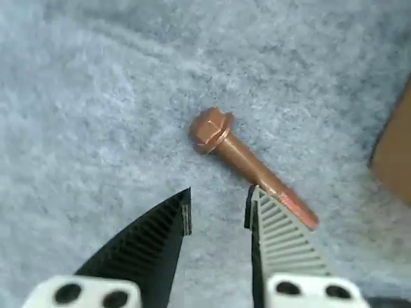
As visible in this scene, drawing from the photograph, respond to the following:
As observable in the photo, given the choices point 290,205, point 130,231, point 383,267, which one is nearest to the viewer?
point 130,231

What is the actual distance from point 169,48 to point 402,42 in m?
0.089

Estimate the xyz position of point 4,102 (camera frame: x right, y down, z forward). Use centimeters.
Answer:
(-8.3, -2.1, 12.0)

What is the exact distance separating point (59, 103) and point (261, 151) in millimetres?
87

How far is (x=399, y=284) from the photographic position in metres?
0.151

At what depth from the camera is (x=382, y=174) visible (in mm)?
120

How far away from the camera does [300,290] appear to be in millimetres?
73

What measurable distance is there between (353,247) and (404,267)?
32 millimetres

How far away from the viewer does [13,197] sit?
13.4 cm

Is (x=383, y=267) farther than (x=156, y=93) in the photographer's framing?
Yes

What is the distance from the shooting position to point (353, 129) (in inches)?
4.80

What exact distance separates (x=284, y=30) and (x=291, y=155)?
0.051 meters

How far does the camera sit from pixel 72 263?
0.481ft

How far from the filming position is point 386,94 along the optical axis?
0.382 feet

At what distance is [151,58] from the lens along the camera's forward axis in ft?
0.370

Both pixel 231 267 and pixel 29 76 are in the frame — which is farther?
pixel 231 267

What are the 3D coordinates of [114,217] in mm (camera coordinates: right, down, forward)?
(-44, 30, 138)

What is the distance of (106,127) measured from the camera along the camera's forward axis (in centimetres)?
12.3

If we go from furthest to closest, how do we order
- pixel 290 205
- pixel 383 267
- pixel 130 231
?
pixel 383 267 > pixel 290 205 > pixel 130 231

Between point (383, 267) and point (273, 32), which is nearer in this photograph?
point (273, 32)

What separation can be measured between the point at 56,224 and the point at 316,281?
4.64 inches

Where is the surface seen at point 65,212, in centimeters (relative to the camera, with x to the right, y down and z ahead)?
(-6.6, 2.8, 13.7)

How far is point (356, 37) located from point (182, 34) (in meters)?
0.065
